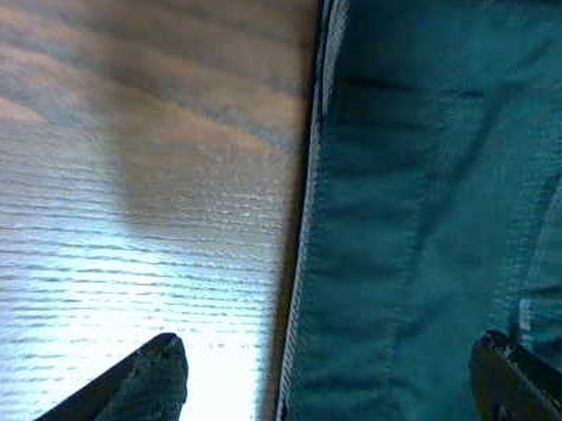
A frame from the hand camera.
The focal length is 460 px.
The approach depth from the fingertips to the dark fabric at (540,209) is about 10.9 centimetres.
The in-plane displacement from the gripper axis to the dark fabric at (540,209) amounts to 9.5 centimetres right and 2.3 centimetres down.
